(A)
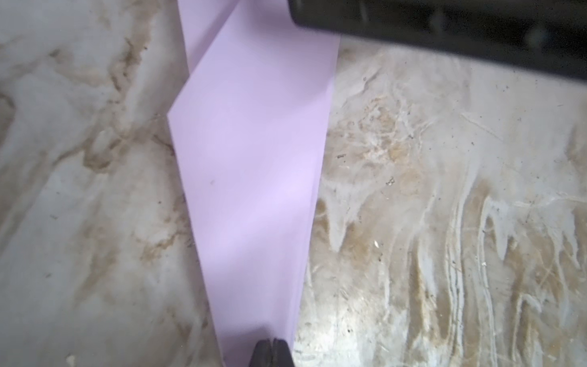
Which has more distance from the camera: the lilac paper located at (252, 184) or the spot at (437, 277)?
spot at (437, 277)
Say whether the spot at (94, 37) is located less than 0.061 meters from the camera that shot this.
no
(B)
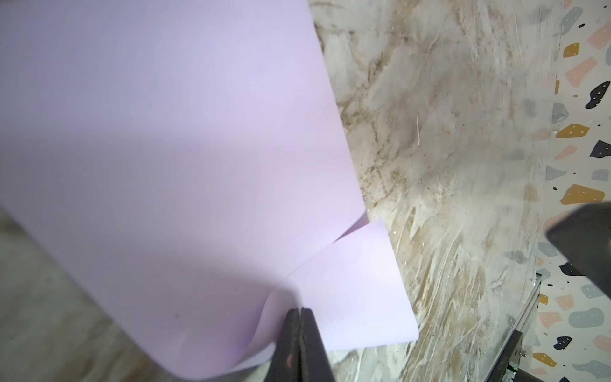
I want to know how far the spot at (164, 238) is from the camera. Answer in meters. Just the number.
0.07
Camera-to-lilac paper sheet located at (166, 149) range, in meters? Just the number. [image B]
0.06
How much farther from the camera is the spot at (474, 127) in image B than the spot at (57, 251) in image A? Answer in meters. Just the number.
0.12
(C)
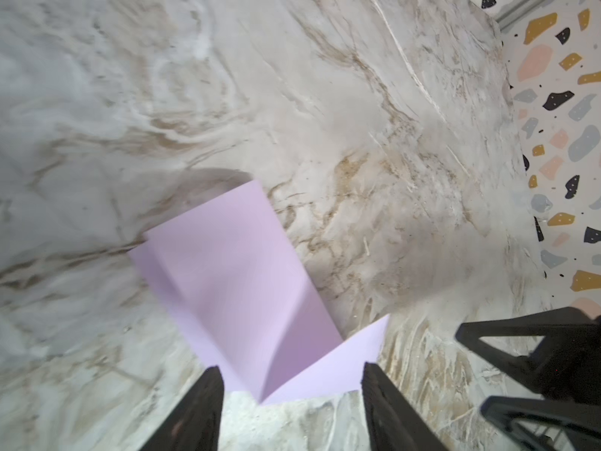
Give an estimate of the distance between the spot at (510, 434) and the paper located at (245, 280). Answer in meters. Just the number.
0.18
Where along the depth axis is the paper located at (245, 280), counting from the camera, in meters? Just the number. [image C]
0.18
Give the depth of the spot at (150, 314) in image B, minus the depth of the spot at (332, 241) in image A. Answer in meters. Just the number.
-0.05
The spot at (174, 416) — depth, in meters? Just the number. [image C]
0.07
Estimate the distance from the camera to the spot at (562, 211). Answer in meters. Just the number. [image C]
0.54
